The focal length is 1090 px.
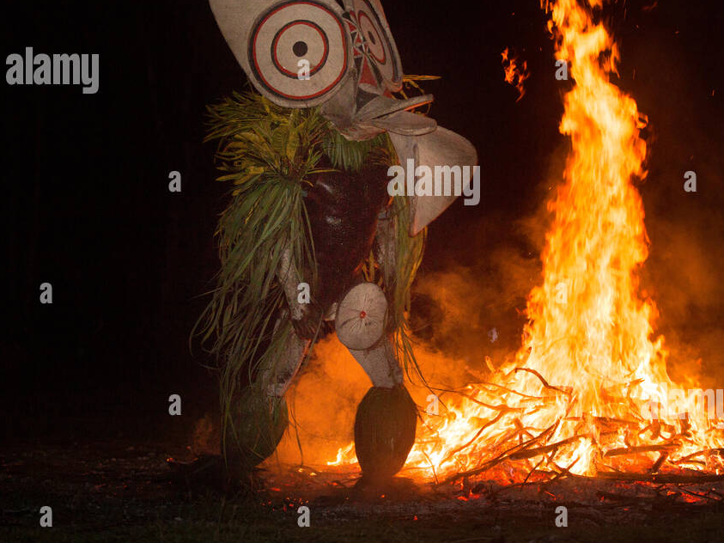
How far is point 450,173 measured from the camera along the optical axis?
6.06 m

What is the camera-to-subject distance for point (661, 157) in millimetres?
9154

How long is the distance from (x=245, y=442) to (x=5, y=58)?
7058 millimetres

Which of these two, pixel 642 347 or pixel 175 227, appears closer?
pixel 642 347

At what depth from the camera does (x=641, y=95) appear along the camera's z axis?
894 cm

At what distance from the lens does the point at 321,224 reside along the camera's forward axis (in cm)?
569

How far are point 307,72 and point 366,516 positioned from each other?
7.21 feet

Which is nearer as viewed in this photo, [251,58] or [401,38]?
[251,58]

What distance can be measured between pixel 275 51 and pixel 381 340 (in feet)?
5.24

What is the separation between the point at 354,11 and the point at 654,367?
9.55 feet

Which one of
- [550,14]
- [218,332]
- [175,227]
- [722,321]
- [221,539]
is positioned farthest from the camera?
[175,227]

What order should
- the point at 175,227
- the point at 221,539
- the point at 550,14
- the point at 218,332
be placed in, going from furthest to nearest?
the point at 175,227 > the point at 550,14 > the point at 218,332 > the point at 221,539

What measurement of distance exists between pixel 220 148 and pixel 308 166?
61 cm

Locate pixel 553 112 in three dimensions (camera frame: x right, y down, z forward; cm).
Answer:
(166, -138, 932)

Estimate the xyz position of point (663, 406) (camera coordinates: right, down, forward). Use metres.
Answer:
(1.84, 0.83, 6.60)

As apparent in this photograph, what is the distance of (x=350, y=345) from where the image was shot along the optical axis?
5738 millimetres

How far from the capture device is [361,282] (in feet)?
19.1

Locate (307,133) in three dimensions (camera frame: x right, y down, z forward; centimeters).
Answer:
(-29, -72, 568)

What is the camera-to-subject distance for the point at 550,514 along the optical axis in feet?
17.2

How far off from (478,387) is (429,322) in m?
1.33

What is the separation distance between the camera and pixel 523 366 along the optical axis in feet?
22.5

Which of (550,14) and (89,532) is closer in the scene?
(89,532)

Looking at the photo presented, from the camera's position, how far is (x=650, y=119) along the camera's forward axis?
9.05m
